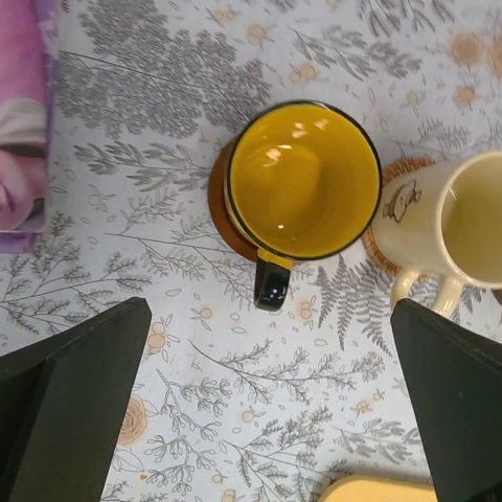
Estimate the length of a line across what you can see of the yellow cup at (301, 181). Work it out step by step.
Physical size ≈ 8.8 cm
Endpoints: (243, 234), (361, 128)
Size in the image = sqrt((361 - 243)^2 + (234 - 128)^2) = 159 px
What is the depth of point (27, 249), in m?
0.277
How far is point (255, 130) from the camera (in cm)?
23.0
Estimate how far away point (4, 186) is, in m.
0.260
